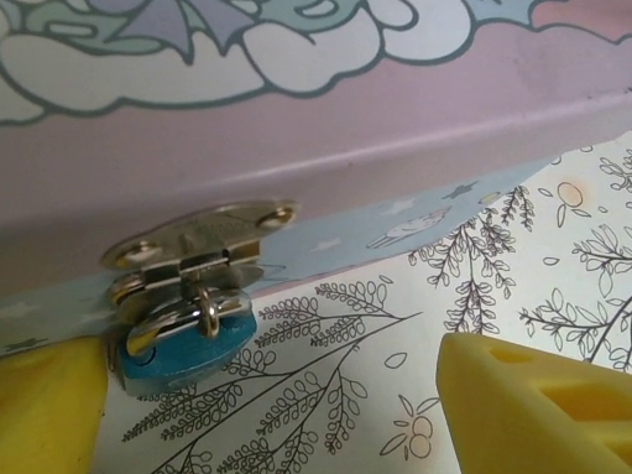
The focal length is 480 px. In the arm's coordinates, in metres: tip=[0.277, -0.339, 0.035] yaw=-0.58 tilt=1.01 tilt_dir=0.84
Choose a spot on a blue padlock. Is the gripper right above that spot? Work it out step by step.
Blue padlock: pixel (187, 347)
Going straight down, the gripper lands at: (253, 372)
Error right in the image ≈ -0.016 m
Error up in the image ≈ 0.001 m
Image right, in the arm's axes = (cos(yaw), sin(yaw)) = (cos(-0.58), sin(-0.58)) = (0.836, -0.548)
Image up, in the arm's axes = (-sin(yaw), cos(yaw)) = (0.548, 0.836)
Move = error right × image right + error up × image up = -0.016 × (0.836, -0.548) + 0.001 × (0.548, 0.836) = (-0.013, 0.010) m
Target = tip + move = (0.277, -0.339) + (-0.013, 0.010) = (0.264, -0.329) m
Distance to move = √((-0.013)² + 0.010²) = 0.016 m
Lined up (within 0.02 m)? 0.016 < 0.02, so yes
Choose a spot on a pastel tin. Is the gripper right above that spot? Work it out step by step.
Pastel tin: pixel (235, 45)
Going straight down, the gripper lands at: (253, 372)
Error right in the image ≈ -0.017 m
Error up in the image ≈ 0.026 m
Image right, in the arm's axes = (cos(yaw), sin(yaw)) = (cos(-0.58), sin(-0.58)) = (0.836, -0.548)
Image up, in the arm's axes = (-sin(yaw), cos(yaw)) = (0.548, 0.836)
Move = error right × image right + error up × image up = -0.017 × (0.836, -0.548) + 0.026 × (0.548, 0.836) = (0.000, 0.031) m
Target = tip + move = (0.277, -0.339) + (0.000, 0.031) = (0.277, -0.308) m
Distance to move = √(0.000² + 0.031²) = 0.031 m
Lined up (within 0.02 m)? 0.031 ≥ 0.02, so no
